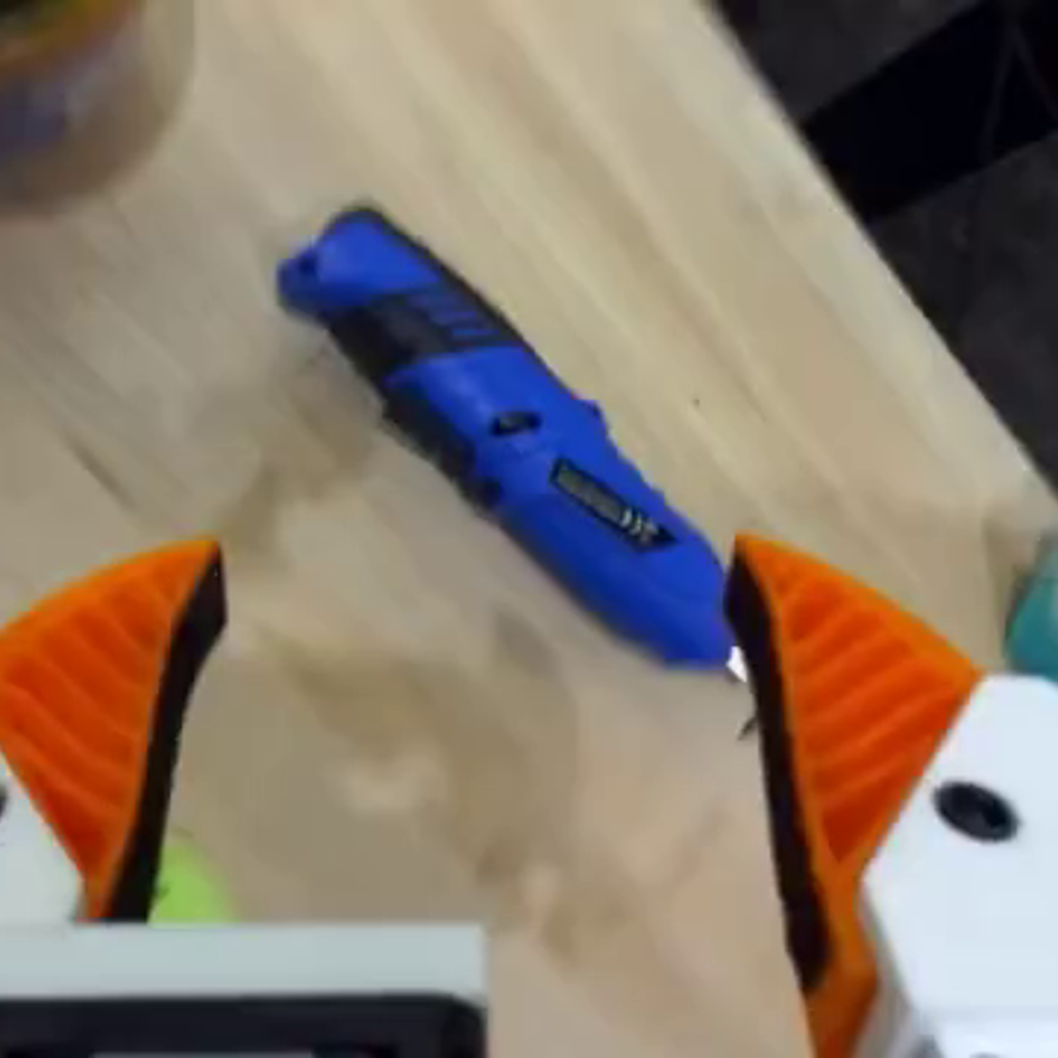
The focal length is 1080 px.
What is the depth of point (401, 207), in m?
0.390
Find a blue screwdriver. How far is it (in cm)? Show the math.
Position in the image: (504, 442)
Endpoints: (470, 499), (574, 395)
Size in pixels = sqrt((574 - 470)**2 + (499 - 395)**2) = 147 px
Physical size ~ 5.0 cm
Distance = focal length * physical size / size in pixels = 1080 * 5.0 / 147 = 36.7 cm
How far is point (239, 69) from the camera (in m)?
0.373
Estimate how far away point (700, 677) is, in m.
0.419
